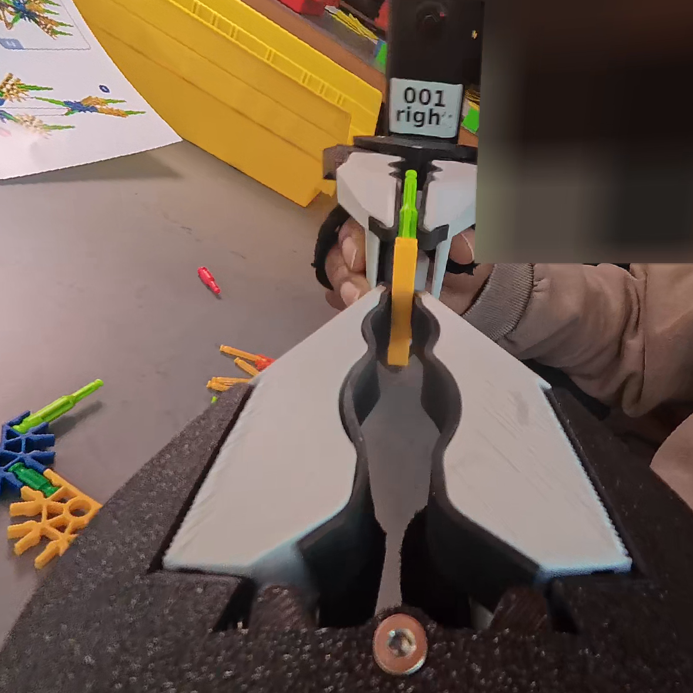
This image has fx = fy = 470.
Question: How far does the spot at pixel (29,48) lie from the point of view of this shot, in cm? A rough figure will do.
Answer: 35 centimeters

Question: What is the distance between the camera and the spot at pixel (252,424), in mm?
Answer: 90 millimeters

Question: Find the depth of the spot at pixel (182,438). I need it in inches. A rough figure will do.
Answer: 3 inches

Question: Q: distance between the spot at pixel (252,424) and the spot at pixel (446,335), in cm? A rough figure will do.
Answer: 5 centimeters

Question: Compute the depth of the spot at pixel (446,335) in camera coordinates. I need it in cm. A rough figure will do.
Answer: 11 centimeters

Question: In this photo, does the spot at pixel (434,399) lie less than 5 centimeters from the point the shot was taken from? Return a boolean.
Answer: false

